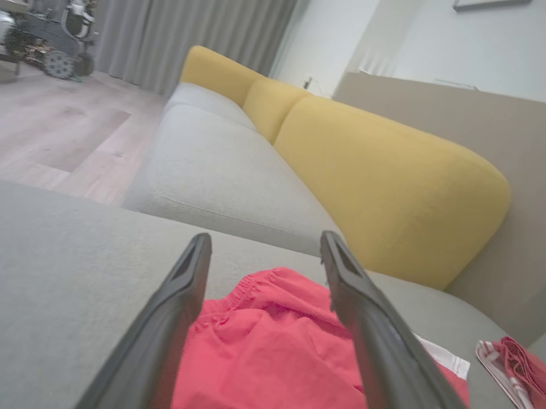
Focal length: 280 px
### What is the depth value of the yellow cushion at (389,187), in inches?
29.9

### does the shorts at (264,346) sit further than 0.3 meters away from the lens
no

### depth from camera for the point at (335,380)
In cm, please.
21.9

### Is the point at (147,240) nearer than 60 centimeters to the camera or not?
yes

